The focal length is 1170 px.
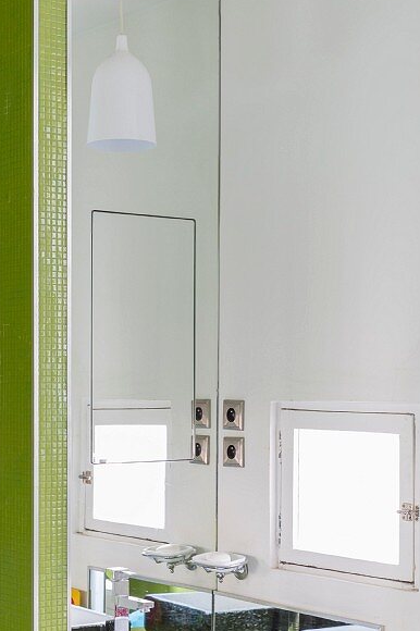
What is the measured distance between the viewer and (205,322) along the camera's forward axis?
11.4ft

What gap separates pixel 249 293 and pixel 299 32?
74cm

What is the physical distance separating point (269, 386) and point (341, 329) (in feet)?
0.98

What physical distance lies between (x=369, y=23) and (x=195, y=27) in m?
0.56

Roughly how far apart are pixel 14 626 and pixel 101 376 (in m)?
0.78

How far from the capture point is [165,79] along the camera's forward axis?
3.37 meters

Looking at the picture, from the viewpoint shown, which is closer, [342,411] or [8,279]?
[8,279]

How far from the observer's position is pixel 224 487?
3.46 meters

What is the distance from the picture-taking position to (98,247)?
10.3 feet

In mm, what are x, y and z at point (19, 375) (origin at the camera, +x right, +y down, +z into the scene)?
(-426, 134, 2590)

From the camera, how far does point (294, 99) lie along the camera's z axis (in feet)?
11.0

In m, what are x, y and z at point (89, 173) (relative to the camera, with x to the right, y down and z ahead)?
(-0.32, -0.38, 3.11)

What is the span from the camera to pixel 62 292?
102 inches

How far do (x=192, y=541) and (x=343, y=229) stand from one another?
3.29 ft

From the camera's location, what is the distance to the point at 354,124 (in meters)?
3.20

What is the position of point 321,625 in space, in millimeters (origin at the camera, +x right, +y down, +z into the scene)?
(306, 846, 3183)

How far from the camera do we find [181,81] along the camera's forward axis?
3426 mm

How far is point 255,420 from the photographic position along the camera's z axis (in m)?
3.38

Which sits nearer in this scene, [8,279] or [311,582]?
[8,279]

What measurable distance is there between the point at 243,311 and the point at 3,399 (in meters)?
1.00
